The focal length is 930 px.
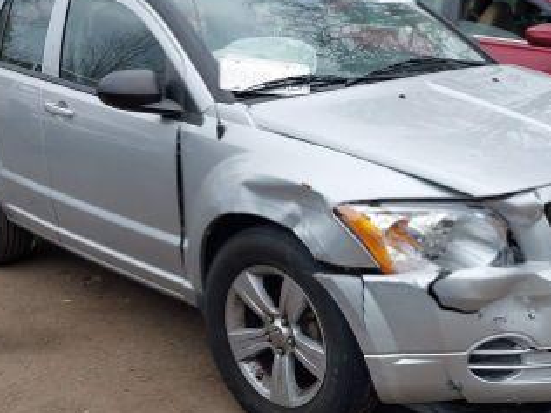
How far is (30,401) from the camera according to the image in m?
3.98

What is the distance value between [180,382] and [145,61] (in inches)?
55.6

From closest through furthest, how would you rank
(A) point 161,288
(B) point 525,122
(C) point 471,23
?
(B) point 525,122, (A) point 161,288, (C) point 471,23

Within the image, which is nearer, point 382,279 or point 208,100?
point 382,279

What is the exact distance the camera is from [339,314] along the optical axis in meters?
3.12

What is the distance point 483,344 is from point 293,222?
768 millimetres

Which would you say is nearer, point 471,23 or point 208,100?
point 208,100

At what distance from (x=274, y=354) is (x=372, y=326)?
0.59m

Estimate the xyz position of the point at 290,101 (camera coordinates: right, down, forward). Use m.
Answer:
(0.06, -0.41, 3.69)

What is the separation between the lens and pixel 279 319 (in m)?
3.40

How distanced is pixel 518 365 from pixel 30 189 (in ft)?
9.64

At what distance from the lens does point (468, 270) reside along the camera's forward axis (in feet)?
9.54

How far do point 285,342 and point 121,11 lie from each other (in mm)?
1827

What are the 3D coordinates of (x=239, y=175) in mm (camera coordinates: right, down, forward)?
(-132, -116, 3466)

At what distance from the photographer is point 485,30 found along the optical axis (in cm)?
659

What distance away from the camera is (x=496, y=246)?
2976mm

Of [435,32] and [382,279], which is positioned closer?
[382,279]

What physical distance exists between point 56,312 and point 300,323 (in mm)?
2067

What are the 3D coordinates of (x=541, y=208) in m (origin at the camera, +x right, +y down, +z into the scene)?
(0.85, 0.01, 2.96)

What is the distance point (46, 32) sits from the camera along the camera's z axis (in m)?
4.85

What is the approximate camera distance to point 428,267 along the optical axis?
2.96m

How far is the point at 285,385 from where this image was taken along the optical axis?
3.46 m

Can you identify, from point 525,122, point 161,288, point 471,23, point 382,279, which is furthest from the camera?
point 471,23
